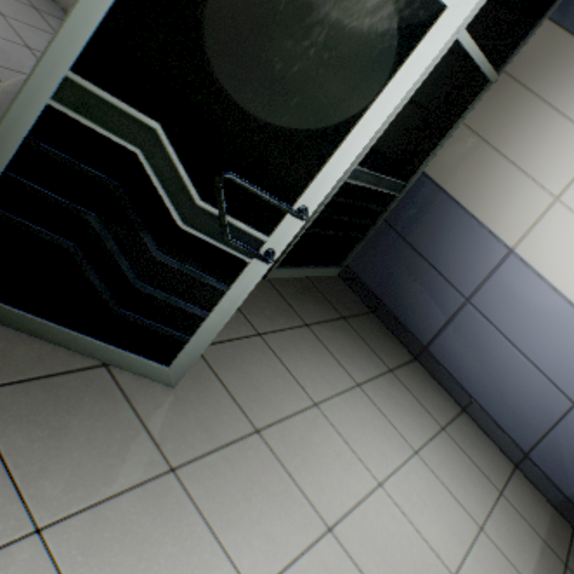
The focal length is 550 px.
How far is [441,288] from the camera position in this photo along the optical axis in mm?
4185

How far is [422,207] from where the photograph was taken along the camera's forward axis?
4235 millimetres

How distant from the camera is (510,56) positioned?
12.2ft

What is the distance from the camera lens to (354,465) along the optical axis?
2888 millimetres

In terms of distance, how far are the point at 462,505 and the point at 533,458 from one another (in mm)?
1025

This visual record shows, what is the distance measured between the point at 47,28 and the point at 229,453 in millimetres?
4288

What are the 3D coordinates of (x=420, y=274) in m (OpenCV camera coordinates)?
(1.06, -0.10, 4.27)

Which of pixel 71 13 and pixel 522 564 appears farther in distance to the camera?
pixel 522 564

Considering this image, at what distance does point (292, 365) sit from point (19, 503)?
1.58 meters

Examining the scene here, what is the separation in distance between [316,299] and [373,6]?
254cm

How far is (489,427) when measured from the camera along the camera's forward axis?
158 inches

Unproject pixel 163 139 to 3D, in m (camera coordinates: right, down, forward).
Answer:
(-0.41, -0.51, 1.93)

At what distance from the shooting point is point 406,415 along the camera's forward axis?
3.57 metres

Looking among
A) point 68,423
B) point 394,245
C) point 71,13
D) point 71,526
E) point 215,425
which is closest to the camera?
point 71,13

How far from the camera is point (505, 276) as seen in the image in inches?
154

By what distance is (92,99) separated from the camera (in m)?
1.84

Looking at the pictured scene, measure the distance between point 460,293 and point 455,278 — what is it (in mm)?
122

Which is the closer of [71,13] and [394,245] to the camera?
[71,13]

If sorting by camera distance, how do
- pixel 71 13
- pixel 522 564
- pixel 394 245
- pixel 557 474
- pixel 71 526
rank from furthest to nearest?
1. pixel 394 245
2. pixel 557 474
3. pixel 522 564
4. pixel 71 526
5. pixel 71 13

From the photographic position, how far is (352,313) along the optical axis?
426 cm

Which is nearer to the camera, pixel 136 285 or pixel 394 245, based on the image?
pixel 136 285

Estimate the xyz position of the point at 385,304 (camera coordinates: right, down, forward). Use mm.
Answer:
(810, 120, 4447)

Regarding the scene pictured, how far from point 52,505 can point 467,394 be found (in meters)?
2.97
